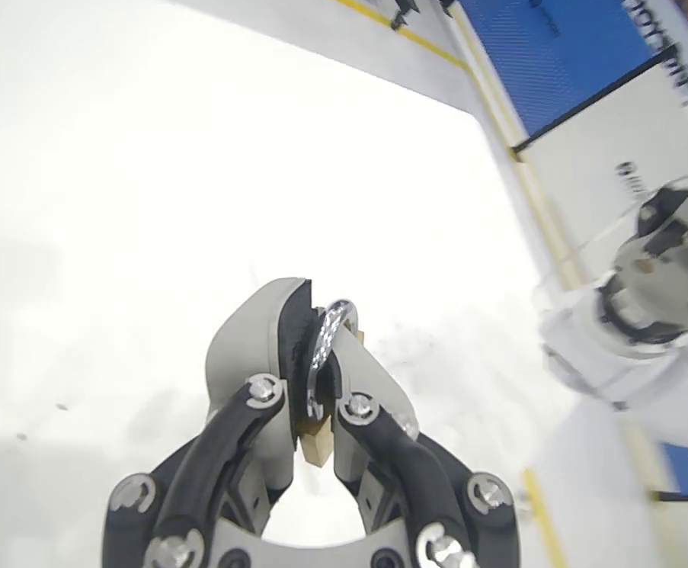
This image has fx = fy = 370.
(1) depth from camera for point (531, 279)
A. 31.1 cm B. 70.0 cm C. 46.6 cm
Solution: B
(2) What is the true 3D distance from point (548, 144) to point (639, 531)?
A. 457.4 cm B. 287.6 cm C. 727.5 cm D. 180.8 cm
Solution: B
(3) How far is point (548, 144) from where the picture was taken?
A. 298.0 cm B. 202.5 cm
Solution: A
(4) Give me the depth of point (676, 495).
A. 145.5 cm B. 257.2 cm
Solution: B
